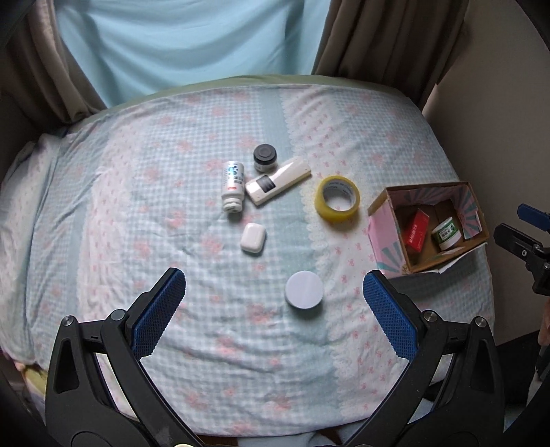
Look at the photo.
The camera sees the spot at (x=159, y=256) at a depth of 15.5 inches.
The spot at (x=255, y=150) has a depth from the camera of 18.3 inches.
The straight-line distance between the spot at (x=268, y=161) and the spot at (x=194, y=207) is 7.6 inches.
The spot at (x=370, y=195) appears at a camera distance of 18.8 inches.
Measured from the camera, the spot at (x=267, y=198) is 17.9 inches away.
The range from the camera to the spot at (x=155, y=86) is 31.3 inches.
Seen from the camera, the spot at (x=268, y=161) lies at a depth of 18.0 inches.
